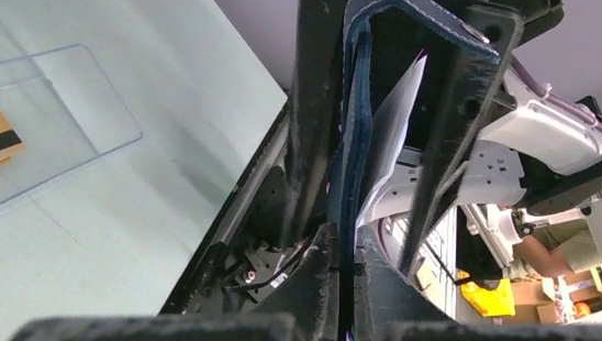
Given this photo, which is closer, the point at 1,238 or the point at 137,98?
the point at 1,238

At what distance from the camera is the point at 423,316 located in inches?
3.07

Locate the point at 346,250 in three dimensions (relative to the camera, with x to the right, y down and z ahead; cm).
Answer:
(1.2, 2.0, 11.7)

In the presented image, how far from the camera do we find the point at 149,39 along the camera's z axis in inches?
23.26

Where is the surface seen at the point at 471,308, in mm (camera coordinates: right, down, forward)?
(1237, 999, 3293)

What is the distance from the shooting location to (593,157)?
446mm

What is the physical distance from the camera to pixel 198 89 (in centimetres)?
62.6

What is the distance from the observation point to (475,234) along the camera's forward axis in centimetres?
144.1

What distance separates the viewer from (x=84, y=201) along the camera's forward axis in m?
0.45

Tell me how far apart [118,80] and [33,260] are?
214 millimetres

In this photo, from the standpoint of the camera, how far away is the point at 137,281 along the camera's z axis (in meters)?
0.46

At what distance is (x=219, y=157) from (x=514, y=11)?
1.518ft

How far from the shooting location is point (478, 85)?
198 millimetres

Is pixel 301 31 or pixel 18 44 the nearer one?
pixel 301 31

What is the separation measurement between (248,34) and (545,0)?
60.3 cm

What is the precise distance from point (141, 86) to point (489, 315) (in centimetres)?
334.3

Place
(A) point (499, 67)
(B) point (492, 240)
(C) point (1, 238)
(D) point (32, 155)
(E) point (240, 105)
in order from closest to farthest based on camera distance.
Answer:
(A) point (499, 67), (C) point (1, 238), (D) point (32, 155), (E) point (240, 105), (B) point (492, 240)

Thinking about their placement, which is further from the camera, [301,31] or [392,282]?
[301,31]

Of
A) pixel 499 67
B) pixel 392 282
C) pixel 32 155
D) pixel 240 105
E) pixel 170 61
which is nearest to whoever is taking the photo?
pixel 392 282

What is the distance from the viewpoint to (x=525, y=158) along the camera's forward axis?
49.7cm

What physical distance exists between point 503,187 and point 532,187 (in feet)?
0.10

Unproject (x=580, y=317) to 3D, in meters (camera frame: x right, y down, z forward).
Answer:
(2.139, 1.126, 3.378)

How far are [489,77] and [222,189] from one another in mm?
440
